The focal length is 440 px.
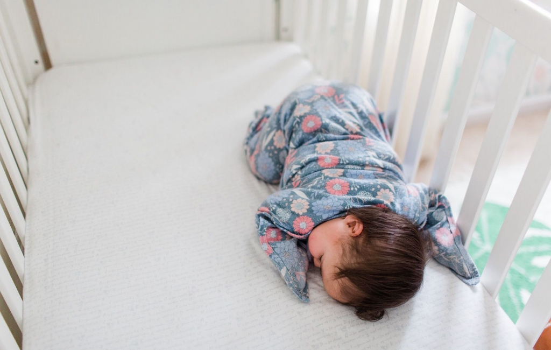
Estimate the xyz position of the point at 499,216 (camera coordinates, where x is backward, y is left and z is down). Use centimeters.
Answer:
(-160, -82, 15)

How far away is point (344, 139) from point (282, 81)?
54 centimetres

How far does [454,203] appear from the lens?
1672 mm

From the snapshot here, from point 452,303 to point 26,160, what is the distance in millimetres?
1129

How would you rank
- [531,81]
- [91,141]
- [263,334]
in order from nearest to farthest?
[263,334] → [91,141] → [531,81]

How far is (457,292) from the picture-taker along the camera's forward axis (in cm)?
92

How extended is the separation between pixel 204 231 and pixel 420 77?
1064 millimetres

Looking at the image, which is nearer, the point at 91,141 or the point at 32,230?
the point at 32,230

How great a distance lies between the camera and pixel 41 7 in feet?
4.64

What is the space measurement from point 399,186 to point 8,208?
0.86 m

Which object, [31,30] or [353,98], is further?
[31,30]

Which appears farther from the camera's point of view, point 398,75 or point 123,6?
point 123,6

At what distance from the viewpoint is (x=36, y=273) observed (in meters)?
0.91

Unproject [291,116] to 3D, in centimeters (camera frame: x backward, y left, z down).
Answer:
(-116, -4, -15)

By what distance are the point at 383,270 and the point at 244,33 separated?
4.07ft

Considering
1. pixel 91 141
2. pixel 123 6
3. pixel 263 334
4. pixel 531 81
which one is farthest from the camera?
pixel 531 81

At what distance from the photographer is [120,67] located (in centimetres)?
157

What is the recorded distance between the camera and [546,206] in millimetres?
1635

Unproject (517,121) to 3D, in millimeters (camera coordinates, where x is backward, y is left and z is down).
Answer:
(-2088, -1156, -253)

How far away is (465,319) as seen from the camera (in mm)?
867

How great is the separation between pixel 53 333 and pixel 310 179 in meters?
0.60

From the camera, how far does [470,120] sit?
2.06 meters

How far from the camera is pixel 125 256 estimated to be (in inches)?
38.0
